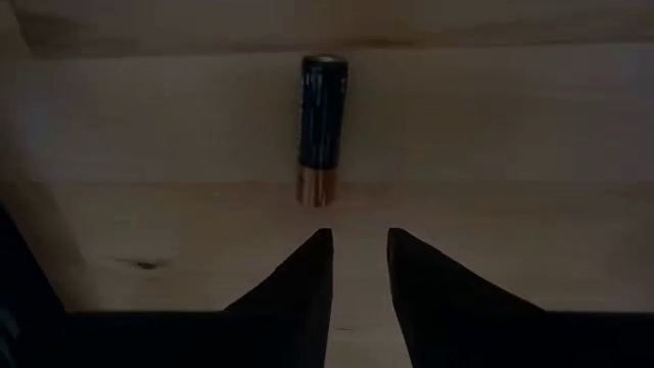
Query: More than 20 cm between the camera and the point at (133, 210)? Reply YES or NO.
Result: NO
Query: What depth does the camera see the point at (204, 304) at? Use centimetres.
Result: 16.7
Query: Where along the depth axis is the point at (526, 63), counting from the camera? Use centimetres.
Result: 10.7
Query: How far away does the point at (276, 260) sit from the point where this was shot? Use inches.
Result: 5.9
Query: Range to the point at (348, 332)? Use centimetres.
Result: 17.5
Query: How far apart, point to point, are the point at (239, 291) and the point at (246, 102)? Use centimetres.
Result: 9.5
